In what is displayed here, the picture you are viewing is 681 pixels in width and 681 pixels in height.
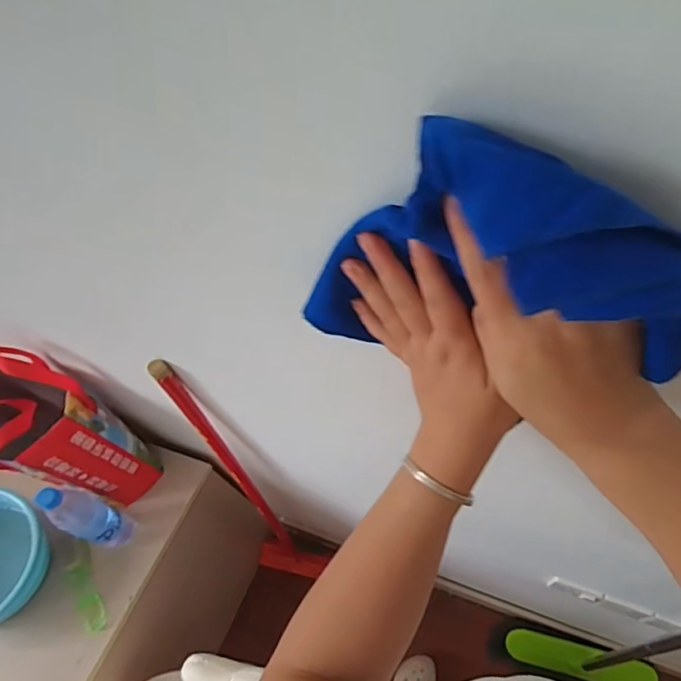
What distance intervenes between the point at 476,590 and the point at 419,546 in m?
0.80

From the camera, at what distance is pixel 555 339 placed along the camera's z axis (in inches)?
9.29

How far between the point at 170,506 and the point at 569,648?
96.4cm

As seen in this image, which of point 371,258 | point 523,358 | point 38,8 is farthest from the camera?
point 38,8

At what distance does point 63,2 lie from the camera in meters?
1.36

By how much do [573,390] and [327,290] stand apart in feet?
0.58

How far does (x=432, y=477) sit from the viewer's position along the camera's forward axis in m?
0.35

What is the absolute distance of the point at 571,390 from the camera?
9.85 inches

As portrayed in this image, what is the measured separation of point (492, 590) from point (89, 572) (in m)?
0.76

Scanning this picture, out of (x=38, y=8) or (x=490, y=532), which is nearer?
(x=490, y=532)

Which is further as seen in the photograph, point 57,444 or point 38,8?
point 38,8

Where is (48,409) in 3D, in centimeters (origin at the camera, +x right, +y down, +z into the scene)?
(-49.0, 13.0, 102.1)

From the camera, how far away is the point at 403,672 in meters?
1.22

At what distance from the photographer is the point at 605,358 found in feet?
0.78

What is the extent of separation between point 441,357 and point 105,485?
0.83 m

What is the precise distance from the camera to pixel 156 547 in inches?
39.22

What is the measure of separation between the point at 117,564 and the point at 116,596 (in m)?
0.05

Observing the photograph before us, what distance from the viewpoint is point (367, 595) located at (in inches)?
14.05

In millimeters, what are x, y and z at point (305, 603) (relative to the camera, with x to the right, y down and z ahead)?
(-21, 196, 381)

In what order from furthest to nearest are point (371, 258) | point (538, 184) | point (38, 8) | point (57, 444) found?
point (38, 8)
point (57, 444)
point (371, 258)
point (538, 184)

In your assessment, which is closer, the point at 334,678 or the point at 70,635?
the point at 334,678

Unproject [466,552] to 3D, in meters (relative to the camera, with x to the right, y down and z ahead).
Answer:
(0.272, 0.447, 1.024)

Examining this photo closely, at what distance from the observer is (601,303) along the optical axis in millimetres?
191
